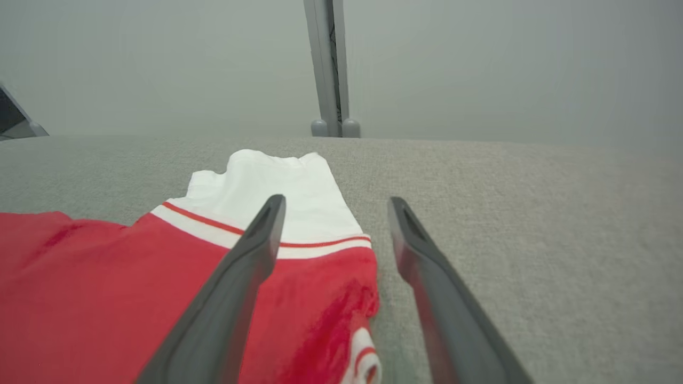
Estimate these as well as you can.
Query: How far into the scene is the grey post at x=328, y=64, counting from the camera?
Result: 510 mm
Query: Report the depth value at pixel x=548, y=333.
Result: 120 mm
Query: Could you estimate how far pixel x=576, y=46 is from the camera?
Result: 404 mm
